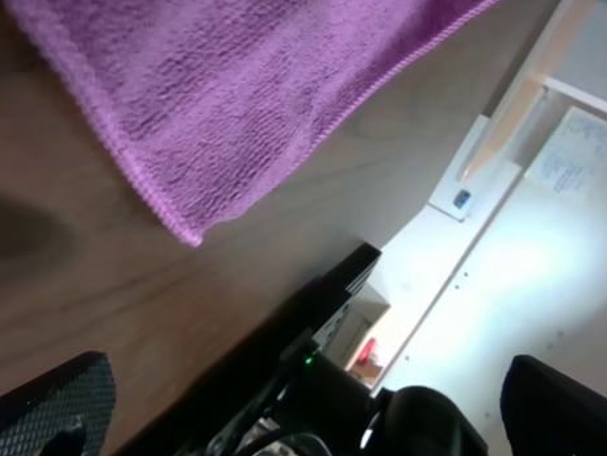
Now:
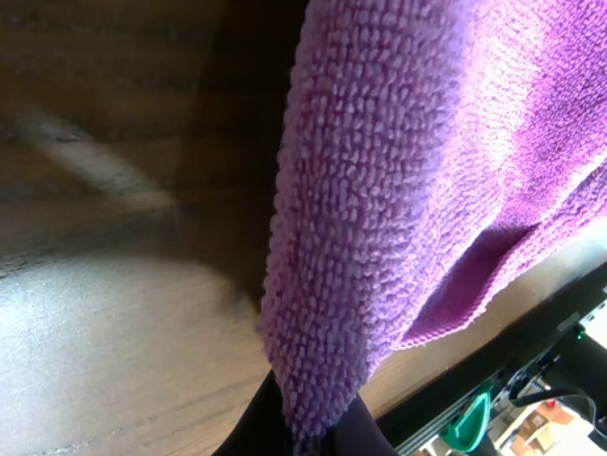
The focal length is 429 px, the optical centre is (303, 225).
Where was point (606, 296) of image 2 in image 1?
[349, 295]
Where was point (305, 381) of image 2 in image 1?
moved
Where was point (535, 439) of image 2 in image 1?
hidden
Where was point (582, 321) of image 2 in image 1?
[317, 335]
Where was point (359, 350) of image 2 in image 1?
moved
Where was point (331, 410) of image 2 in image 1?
on the gripper
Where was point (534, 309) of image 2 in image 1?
[246, 335]
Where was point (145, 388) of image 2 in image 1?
out of view
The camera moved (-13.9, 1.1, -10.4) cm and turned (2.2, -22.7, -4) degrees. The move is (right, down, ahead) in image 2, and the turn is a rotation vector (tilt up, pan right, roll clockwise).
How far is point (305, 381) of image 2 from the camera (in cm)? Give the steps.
Match in image 1: it moved, so can't triangulate
Depth by eye ≈ 7.6 cm
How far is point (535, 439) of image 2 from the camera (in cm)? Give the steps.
Match in image 1: hidden, so can't triangulate
Depth by eye ≈ 335.6 cm
